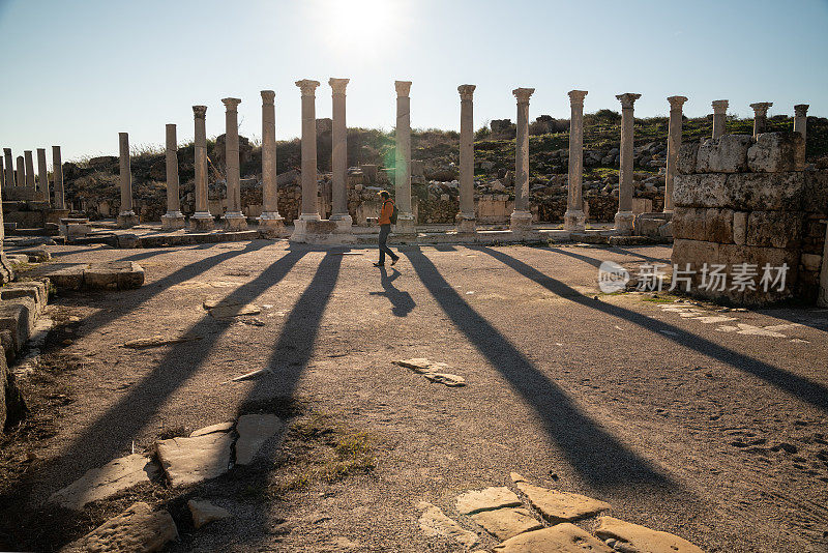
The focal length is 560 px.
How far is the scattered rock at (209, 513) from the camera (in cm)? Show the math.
Opposite edges: (191, 514), (230, 514)
Physical size ~ 20.0 cm
Size in pixels = 230 - 191 = 39 px
Depth = focal length * physical size / size in pixels = 560 * 20.0 / 39 = 287.2 cm
